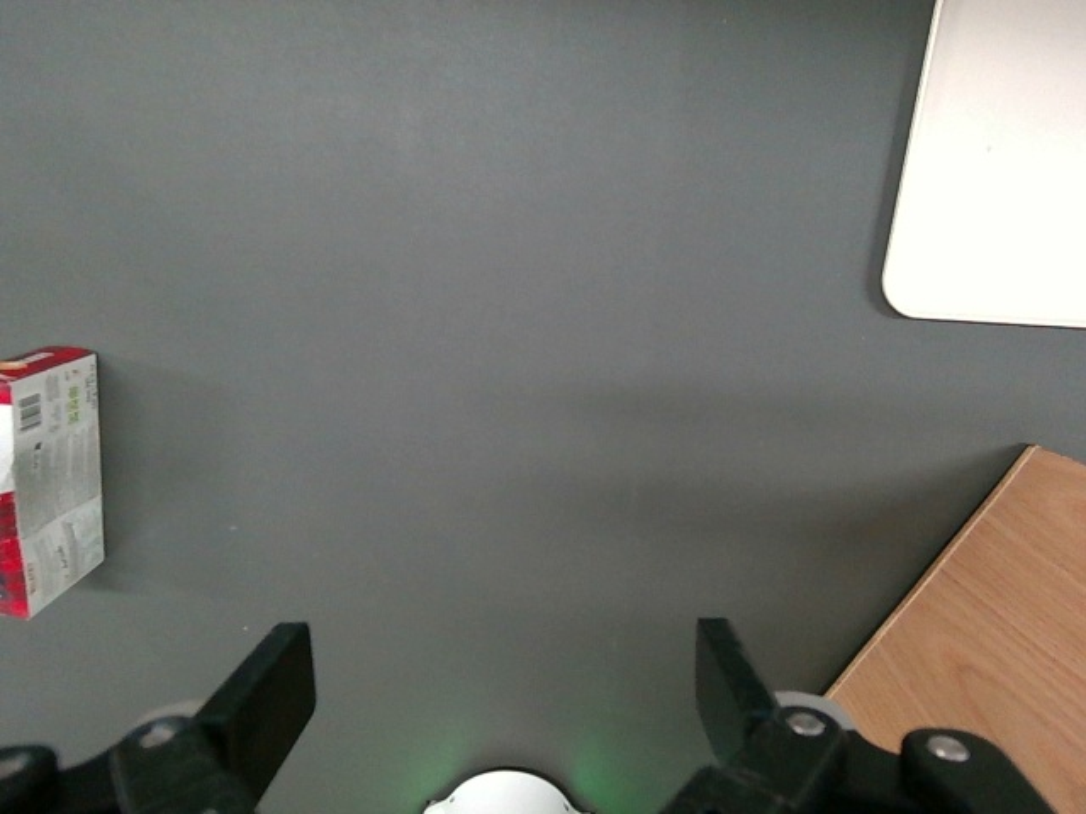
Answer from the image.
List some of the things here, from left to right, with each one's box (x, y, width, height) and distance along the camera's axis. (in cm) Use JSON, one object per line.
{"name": "red and white box", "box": [0, 346, 104, 273], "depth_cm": 56.7}
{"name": "wooden board", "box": [828, 446, 258, 368], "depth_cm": 52.6}
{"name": "white laptop", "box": [882, 0, 204, 327], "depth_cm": 53.4}

